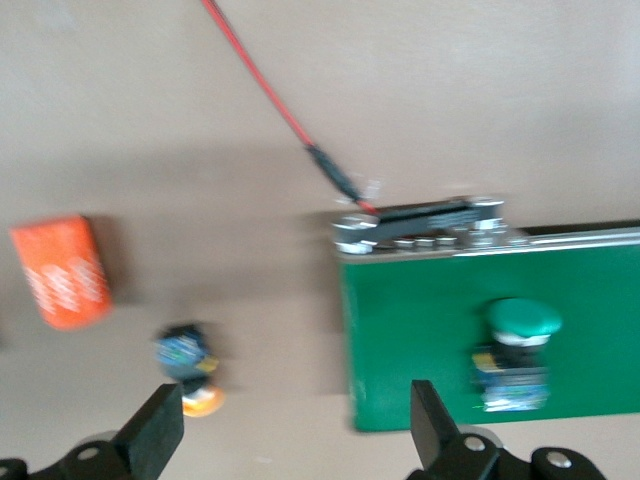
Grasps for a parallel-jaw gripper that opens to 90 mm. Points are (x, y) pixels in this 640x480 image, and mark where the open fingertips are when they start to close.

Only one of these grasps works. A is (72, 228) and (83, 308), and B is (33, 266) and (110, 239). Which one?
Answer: B

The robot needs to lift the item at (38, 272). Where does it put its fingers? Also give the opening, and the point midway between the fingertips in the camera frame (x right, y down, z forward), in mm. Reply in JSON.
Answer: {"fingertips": [[22, 268], [126, 253]], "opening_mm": 90, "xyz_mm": [-205, 14, 318]}

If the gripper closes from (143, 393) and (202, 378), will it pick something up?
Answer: No

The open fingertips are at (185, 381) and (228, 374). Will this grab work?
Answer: Yes

